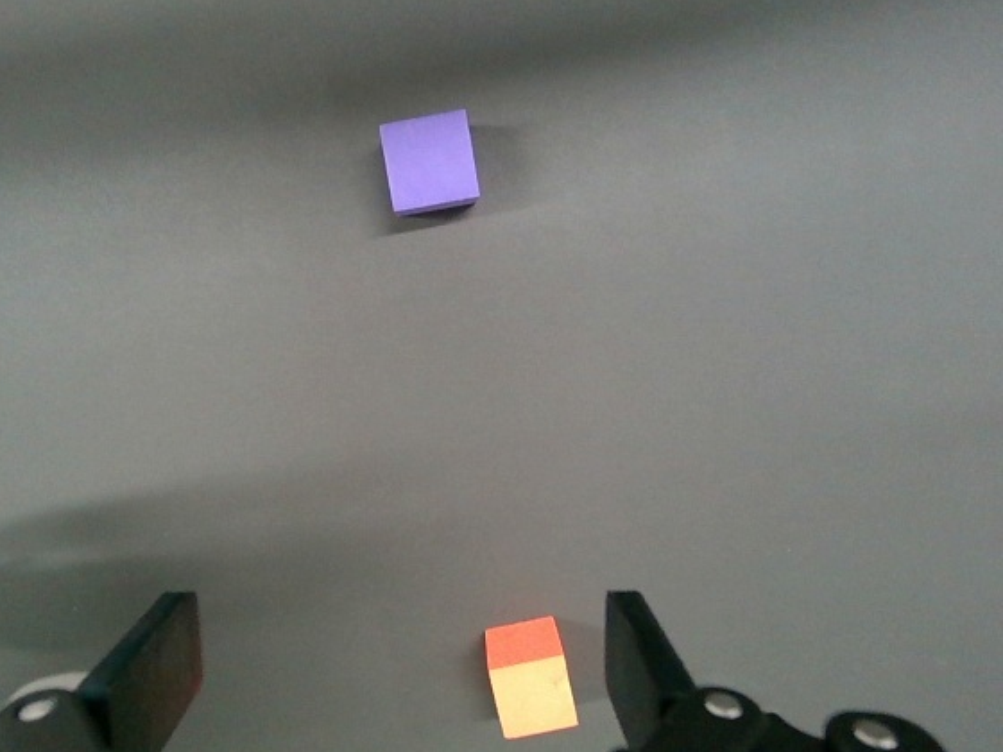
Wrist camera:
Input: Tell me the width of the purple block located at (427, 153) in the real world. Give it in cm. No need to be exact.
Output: About 6 cm
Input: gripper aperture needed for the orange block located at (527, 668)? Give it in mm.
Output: About 60 mm
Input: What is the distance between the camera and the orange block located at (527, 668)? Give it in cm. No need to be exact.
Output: About 54 cm
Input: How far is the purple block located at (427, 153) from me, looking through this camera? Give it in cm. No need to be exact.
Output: About 47 cm
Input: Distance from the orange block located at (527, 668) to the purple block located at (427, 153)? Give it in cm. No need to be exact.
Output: About 39 cm
